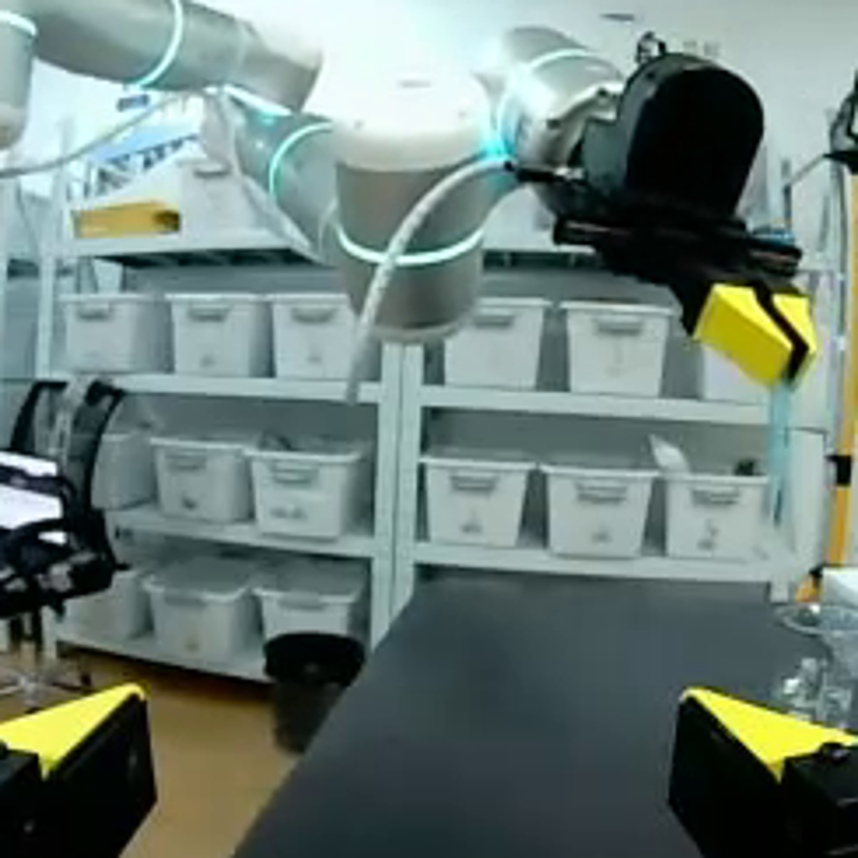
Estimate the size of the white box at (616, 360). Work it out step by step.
Actual span ≈ 23.5 cm
Endpoints: (616, 302), (616, 393)
Apparent span = 393 - 302 = 91 px
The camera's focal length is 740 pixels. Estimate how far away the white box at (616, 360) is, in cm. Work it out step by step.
Depth = focal length × actual span / apparent span = 740 × 23.5 / 91 = 191.1 cm
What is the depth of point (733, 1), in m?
2.171
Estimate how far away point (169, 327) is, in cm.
214.3
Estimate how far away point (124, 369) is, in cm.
205.0
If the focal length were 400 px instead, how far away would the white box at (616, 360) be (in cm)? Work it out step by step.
Depth = focal length × actual span / apparent span = 400 × 23.5 / 91 = 103.3 cm
